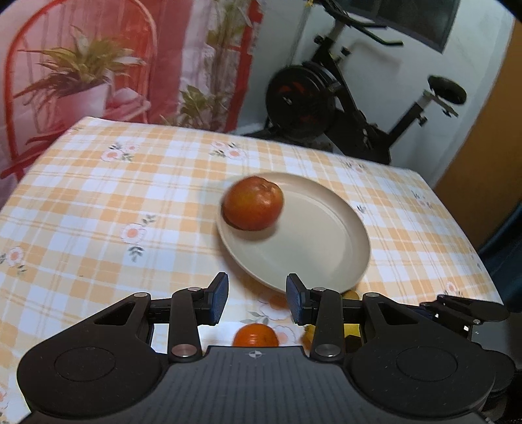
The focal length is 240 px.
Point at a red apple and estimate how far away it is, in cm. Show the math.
Pixel: (253, 204)
Endpoints: (227, 192), (279, 216)
Apparent size = √((279 - 227)² + (216 - 192)²) = 57 px
Actual size ≈ 6.3 cm
Distance = focal length × actual size / apparent size = 240 × 6.3 / 57 = 26.5 cm
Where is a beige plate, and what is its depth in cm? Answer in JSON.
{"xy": [319, 240], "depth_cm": 30.6}
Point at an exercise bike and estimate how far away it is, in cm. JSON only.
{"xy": [301, 93], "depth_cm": 122.4}
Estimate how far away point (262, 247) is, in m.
0.279
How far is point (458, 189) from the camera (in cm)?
65.3
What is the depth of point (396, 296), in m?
0.272
